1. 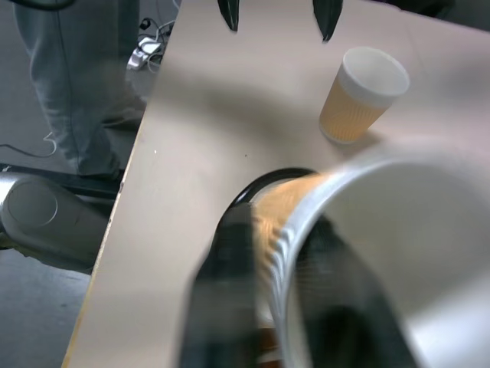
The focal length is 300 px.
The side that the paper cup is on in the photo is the right.
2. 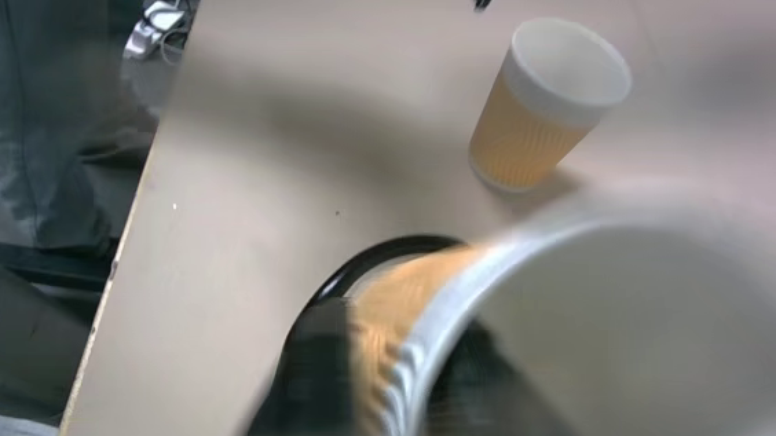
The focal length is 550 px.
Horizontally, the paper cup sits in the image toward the right.
